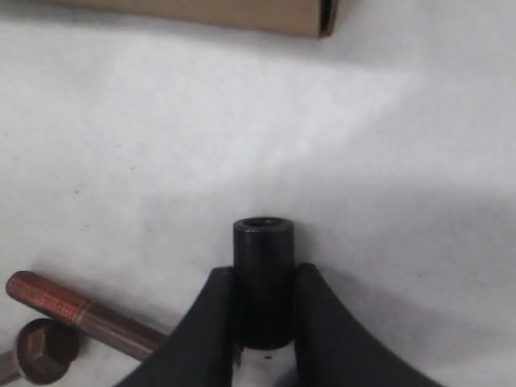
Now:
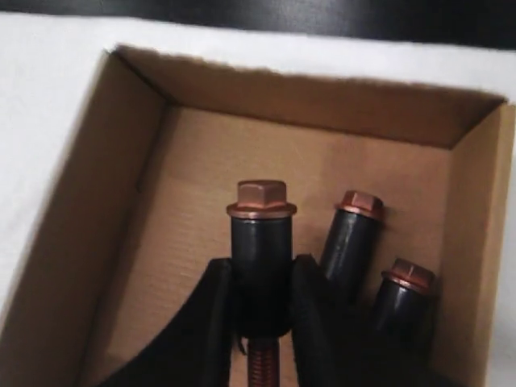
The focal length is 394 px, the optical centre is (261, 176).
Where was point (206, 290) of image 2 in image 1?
on the gripper
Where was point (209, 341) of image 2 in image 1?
on the gripper
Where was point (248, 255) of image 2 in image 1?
moved
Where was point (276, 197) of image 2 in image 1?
moved
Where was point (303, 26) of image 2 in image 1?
out of view
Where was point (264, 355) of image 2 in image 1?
moved
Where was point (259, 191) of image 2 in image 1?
moved
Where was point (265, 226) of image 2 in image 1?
moved
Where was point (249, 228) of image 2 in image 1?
moved
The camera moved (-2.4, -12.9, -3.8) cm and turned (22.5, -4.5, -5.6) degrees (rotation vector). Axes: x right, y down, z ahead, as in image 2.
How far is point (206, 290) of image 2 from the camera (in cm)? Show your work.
In image 1: it moves with the camera, so can't triangulate
Depth by eye: about 9.9 cm
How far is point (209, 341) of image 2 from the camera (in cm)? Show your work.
In image 1: it moves with the camera, so can't triangulate
Depth by eye: about 8.1 cm
